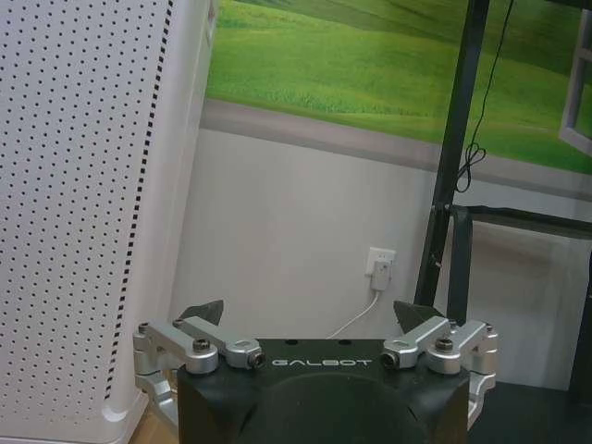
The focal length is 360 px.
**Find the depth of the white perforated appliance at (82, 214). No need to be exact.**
20in

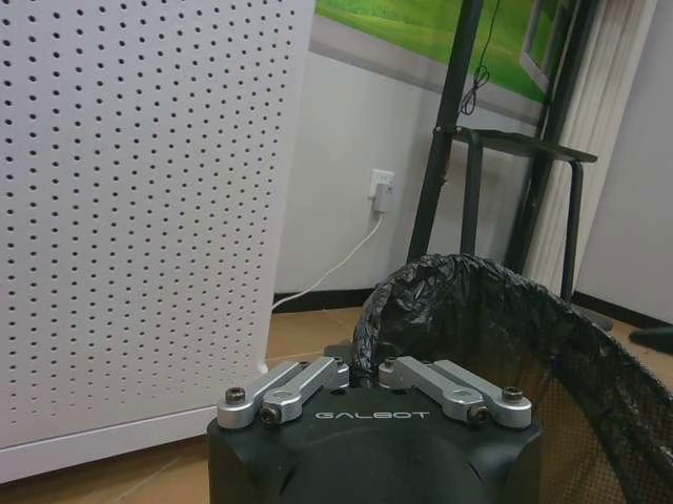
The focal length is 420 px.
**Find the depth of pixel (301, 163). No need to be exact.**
42in

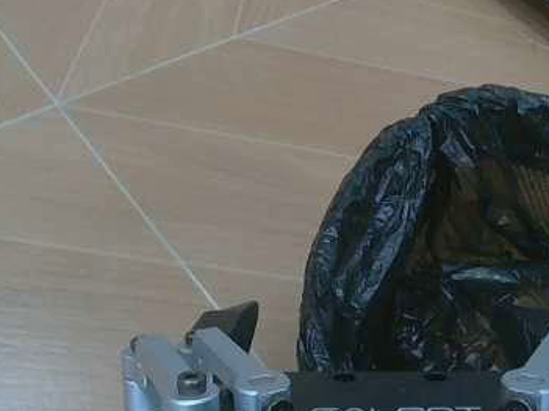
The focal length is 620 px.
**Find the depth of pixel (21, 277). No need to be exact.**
18in

